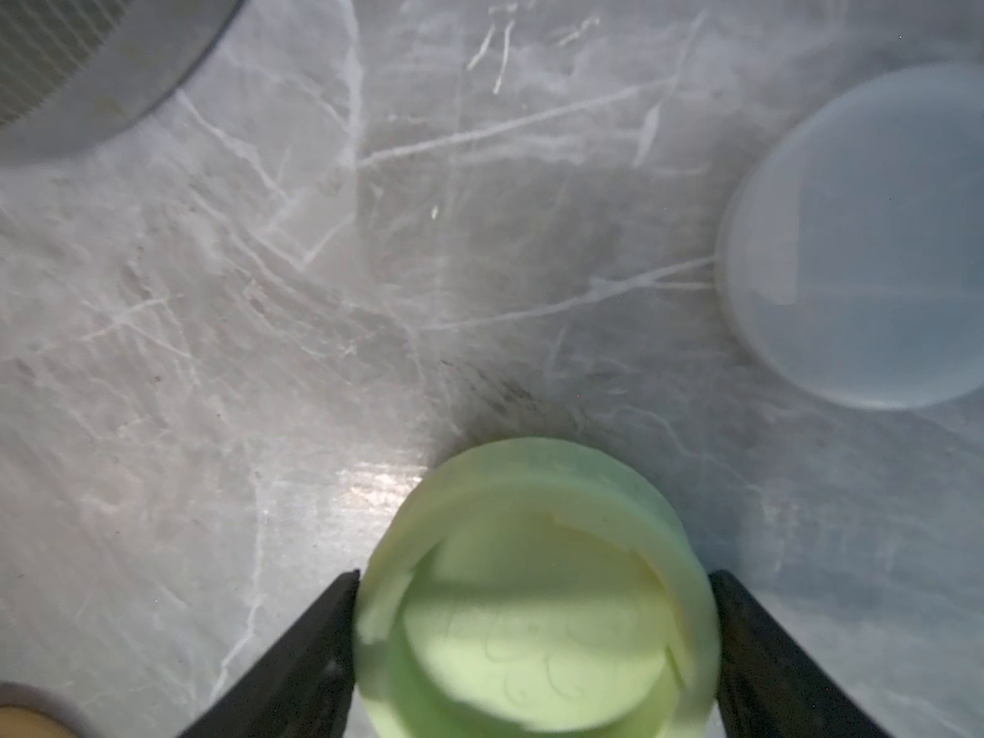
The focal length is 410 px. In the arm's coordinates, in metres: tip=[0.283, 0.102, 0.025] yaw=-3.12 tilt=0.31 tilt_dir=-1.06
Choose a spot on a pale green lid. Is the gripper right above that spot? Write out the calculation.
Pale green lid: at (536, 614)
Going straight down, the gripper lands at: (538, 596)
Offset right in the picture ≈ 0.000 m
Offset up in the picture ≈ 0.003 m
Picture right, in the arm's axes = (cos(yaw), sin(yaw)) = (cos(-3.12), sin(-3.12)) = (-1.000, -0.022)
Picture up, in the arm's axes = (-sin(yaw), cos(yaw)) = (0.022, -1.000)
Move = offset right × picture right + offset up × picture up = 0.000 × (-1.000, -0.022) + 0.003 × (0.022, -1.000) = (0.000, -0.003) m
Goal = tip + move = (0.283, 0.102) + (0.000, -0.003) = (0.283, 0.099) m
Length of the move = √(0.000² + (-0.003)²) = 0.003 m
Lined up (within 0.02 m)? 0.003 < 0.02, so yes
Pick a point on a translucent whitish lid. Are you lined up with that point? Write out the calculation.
Translucent whitish lid: at (909, 235)
Going straight down, the gripper lands at: (538, 596)
Offset right in the picture ≈ 0.072 m
Offset up in the picture ≈ 0.074 m
Picture right, in the arm's axes = (cos(yaw), sin(yaw)) = (cos(-3.12), sin(-3.12)) = (-1.000, -0.022)
Picture up, in the arm's axes = (-sin(yaw), cos(yaw)) = (0.022, -1.000)
Move = offset right × picture right + offset up × picture up = 0.072 × (-1.000, -0.022) + 0.074 × (0.022, -1.000) = (-0.070, -0.076) m
Goal = tip + move = (0.283, 0.102) + (-0.070, -0.076) = (0.213, 0.026) m
Length of the move = √((-0.070)² + (-0.076)²) = 0.103 m
Lined up (within 0.02 m)? 0.103 ≥ 0.02, so no
